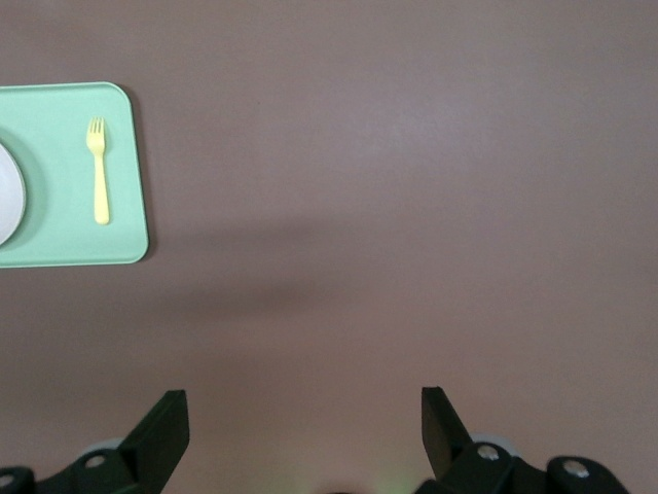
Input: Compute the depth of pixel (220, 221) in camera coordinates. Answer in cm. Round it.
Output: 60 cm.
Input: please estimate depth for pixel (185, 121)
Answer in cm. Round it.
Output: 57 cm.
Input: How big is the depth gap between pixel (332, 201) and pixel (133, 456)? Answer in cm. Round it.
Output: 48 cm.
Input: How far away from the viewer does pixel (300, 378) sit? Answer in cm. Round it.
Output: 65 cm.
